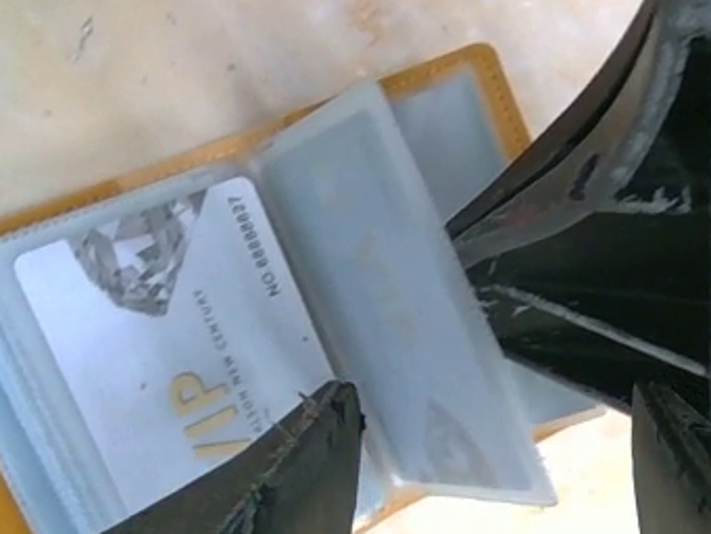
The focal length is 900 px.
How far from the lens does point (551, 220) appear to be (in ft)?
0.49

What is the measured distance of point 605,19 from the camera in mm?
277

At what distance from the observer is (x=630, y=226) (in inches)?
6.07

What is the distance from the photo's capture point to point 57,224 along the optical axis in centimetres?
20.1

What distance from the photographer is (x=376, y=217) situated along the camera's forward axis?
0.627ft

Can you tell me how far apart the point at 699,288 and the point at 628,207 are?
33 mm

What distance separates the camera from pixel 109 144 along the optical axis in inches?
8.64

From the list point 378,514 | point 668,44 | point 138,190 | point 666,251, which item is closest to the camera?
point 668,44

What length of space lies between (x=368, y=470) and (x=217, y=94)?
10.0 centimetres

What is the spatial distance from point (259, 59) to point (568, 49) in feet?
0.32

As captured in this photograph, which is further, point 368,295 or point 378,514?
point 378,514

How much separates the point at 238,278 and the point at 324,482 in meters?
0.10

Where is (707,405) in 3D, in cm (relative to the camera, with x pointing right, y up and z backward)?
(6.6, -2.6, -16.1)

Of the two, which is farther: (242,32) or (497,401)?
(242,32)

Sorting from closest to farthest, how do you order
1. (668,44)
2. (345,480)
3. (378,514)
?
(668,44) < (345,480) < (378,514)

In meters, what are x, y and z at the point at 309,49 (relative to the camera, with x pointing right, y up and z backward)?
(-0.011, 0.057, -0.240)

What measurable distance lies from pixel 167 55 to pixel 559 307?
116mm

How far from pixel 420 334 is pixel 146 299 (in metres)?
0.06

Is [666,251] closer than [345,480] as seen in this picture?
No

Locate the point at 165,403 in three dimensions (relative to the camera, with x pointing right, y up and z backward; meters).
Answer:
(-0.041, -0.030, -0.205)

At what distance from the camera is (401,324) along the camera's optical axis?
0.650 ft

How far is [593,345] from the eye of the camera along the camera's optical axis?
18.1 centimetres

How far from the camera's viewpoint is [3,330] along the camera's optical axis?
19.6 centimetres
